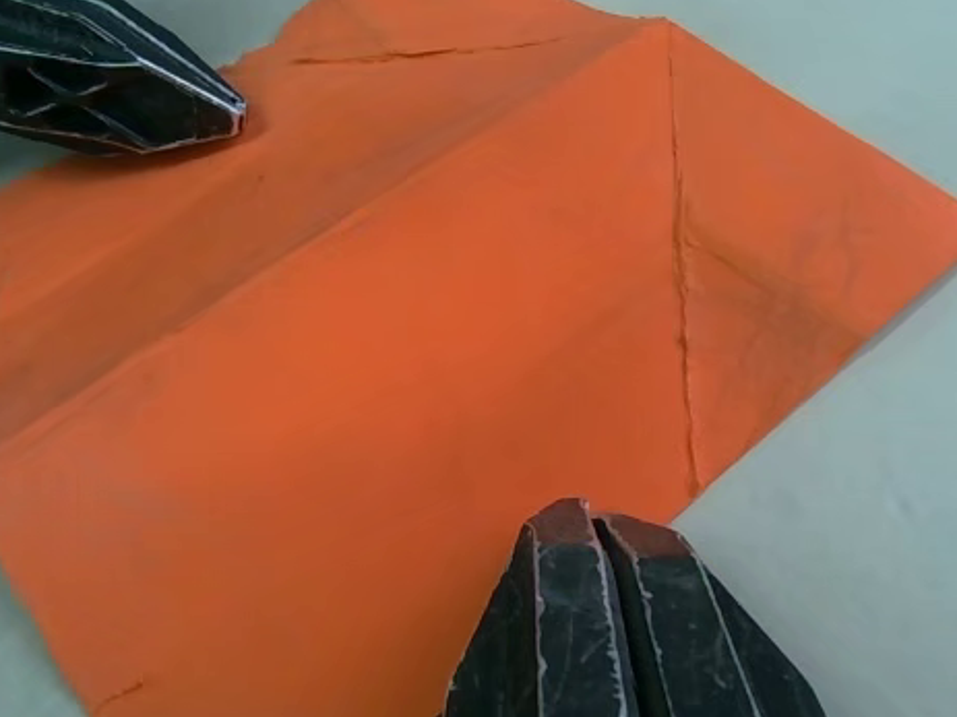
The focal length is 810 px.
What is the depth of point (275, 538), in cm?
10.8
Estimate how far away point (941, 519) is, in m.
0.100
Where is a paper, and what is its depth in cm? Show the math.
Pixel: (519, 253)
Edge pixels: (34, 614), (691, 38)
Apparent size = √((691 − 34)² + (614 − 38)²) = 874 px
Physical size ≈ 14.3 cm
Depth = focal length × physical size ÷ apparent size = 810 × 14.3 ÷ 874 = 13.3 cm
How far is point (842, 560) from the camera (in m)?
0.100
